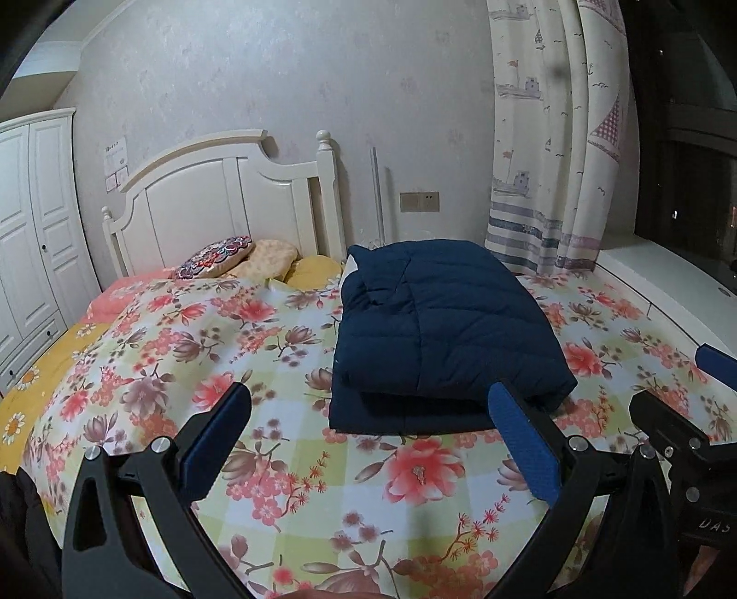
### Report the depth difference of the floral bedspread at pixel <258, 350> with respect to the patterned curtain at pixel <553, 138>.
about -16.5cm

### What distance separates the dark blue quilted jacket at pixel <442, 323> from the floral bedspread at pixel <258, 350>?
about 30.9cm

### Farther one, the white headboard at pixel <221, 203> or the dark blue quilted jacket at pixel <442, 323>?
the white headboard

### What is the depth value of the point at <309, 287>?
about 103.1cm

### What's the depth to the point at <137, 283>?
about 114.0cm

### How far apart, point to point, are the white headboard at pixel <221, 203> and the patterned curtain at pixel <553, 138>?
about 138.9cm

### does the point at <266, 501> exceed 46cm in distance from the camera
no

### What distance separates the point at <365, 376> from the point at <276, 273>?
about 88.6cm

